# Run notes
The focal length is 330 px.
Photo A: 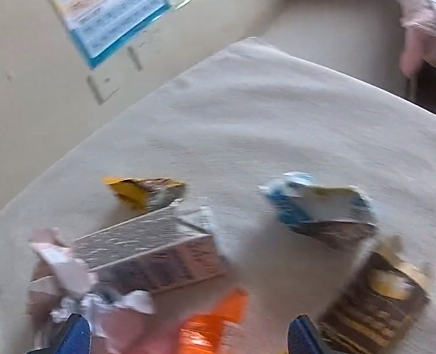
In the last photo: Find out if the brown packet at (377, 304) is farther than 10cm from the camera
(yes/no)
Yes.
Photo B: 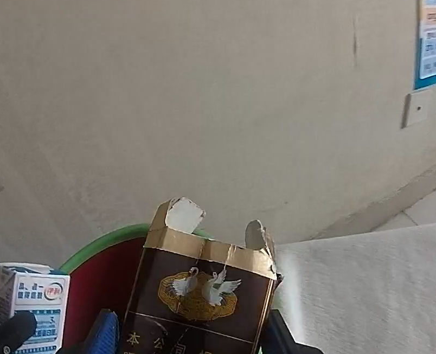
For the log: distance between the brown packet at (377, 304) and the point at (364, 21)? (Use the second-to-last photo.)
I'd say 177.5cm.
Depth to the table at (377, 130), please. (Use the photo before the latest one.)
Roughly 31.4cm from the viewpoint.
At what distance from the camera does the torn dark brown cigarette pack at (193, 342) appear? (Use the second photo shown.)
Estimated at 9.4cm.
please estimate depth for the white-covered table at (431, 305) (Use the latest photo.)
That's 23.7cm.
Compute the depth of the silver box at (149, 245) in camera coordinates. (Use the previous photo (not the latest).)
21.8cm or so.
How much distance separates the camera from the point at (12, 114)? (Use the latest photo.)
Maybe 34.3cm.
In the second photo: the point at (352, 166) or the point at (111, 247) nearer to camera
The point at (111, 247) is closer.
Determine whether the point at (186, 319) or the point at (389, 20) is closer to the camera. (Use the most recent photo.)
It's the point at (186, 319).
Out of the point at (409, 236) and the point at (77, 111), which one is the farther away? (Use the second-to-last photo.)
the point at (77, 111)
